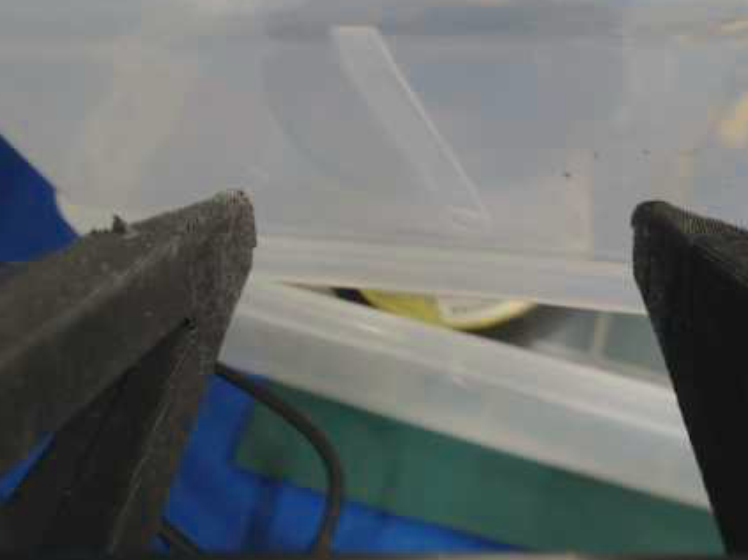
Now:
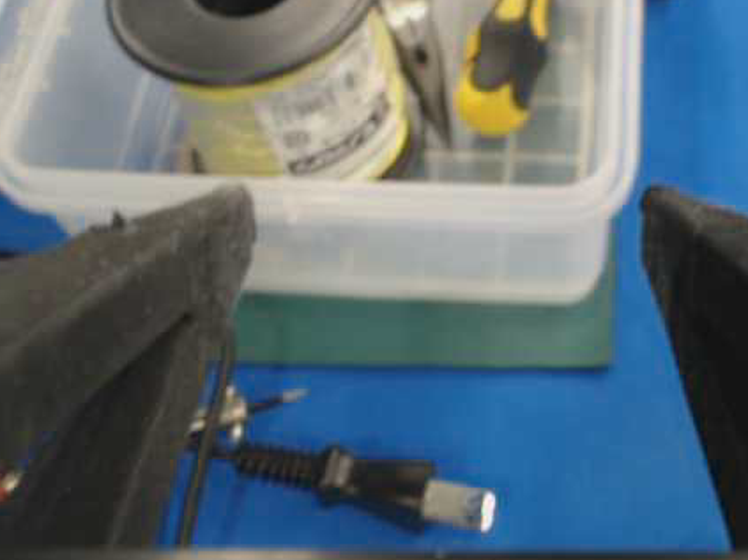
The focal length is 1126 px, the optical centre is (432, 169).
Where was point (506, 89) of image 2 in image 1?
hidden
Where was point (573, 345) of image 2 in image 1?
out of view
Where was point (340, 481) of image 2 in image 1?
out of view
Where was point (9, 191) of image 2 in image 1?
hidden
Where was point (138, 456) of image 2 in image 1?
on the gripper
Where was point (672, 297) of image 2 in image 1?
on the gripper
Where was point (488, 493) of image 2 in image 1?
out of view
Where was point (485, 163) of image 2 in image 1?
hidden
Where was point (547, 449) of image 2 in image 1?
out of view
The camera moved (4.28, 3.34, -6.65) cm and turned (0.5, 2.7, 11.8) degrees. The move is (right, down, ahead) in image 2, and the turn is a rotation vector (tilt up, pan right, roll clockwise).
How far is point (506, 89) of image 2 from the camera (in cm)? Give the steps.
Same point in image 1: hidden, so can't triangulate
Depth by eye ≈ 38.5 cm
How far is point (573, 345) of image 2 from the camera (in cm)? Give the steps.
Same point in image 1: out of view, so can't triangulate
Depth by eye ≈ 36.1 cm
